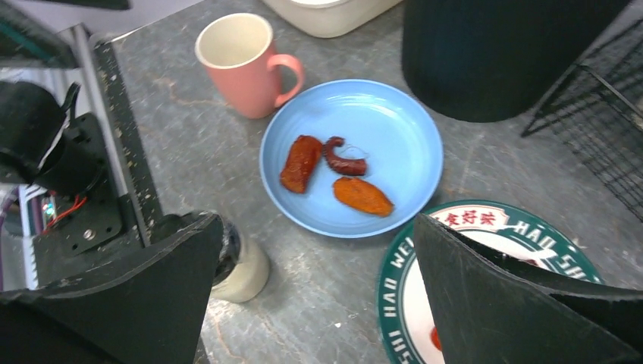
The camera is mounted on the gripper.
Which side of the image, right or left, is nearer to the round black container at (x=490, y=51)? right
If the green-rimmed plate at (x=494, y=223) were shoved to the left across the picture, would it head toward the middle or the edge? the middle
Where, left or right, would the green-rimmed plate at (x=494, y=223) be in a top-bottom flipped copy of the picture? right
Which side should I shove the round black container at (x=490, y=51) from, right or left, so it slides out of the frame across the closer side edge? left
